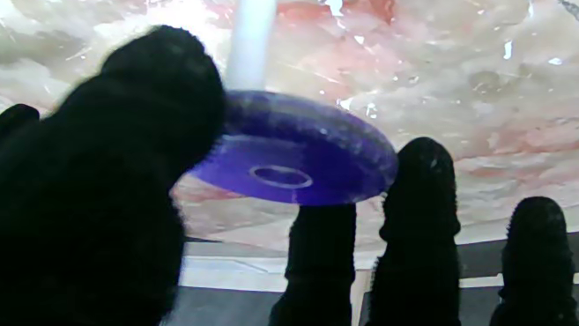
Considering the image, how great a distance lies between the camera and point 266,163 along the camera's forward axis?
119mm

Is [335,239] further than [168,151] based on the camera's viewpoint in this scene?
Yes

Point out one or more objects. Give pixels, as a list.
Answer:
- purple ring (297, 161)

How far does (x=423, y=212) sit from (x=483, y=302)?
499mm

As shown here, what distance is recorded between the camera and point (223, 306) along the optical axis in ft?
3.536

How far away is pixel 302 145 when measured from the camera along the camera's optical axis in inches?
4.27

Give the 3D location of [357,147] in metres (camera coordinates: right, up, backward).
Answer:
(0.016, 0.004, -0.111)

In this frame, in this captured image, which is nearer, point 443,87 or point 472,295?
point 443,87

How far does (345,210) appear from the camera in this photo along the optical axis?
153mm

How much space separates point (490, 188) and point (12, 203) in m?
0.464

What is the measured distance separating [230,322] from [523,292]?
3.258 ft

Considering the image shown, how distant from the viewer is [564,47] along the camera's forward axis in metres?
0.244

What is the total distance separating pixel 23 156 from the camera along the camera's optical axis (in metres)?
0.069

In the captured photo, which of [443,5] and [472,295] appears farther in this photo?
[472,295]

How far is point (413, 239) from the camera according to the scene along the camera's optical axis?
0.123 meters

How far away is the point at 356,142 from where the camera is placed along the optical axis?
0.111 m

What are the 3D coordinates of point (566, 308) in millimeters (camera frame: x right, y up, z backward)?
(77, -40, -120)
